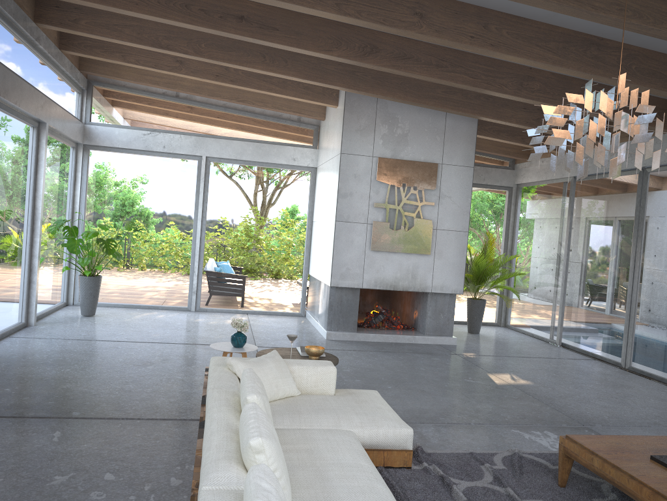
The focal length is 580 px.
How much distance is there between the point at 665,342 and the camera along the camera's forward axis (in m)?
7.25

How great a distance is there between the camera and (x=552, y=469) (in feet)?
13.3

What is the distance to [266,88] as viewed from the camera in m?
8.48

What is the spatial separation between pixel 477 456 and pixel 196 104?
775cm

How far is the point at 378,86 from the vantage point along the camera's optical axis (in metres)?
7.69

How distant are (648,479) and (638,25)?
3.34 meters

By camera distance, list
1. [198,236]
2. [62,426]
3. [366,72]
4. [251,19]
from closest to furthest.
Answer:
[62,426]
[251,19]
[366,72]
[198,236]

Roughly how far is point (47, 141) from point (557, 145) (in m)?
6.92

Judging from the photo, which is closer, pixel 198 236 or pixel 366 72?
pixel 366 72

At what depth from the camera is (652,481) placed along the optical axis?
3.08 meters

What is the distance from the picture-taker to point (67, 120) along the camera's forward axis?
854 centimetres

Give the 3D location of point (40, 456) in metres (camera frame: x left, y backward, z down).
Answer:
(1.84, -3.62, 1.29)

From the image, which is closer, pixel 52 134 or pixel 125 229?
pixel 52 134

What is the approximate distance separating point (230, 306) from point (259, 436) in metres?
7.94

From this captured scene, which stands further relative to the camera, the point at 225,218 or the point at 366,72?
the point at 225,218

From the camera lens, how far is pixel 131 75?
30.1 feet

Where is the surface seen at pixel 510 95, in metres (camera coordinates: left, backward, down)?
(-2.09, -6.79, -1.82)

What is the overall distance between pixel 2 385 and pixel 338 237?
4.62m

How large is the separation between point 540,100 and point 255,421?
5.69 m

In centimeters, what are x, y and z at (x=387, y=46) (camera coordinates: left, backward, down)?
(-61, -648, -228)

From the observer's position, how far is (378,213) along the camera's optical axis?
840cm

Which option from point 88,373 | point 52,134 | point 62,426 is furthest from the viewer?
point 52,134

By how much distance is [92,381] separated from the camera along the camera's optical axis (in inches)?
210
